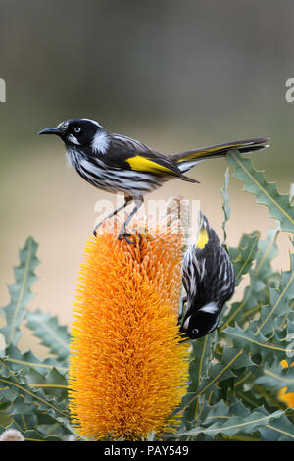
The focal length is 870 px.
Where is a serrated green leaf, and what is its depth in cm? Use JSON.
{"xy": [237, 424], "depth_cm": 64.3}
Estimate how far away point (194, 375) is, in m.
0.69
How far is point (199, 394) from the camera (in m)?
0.68
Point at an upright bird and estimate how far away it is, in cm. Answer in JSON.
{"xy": [131, 162], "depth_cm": 65.3}
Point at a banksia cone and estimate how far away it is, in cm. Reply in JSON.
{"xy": [128, 336], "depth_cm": 65.5}
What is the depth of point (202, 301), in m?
0.67
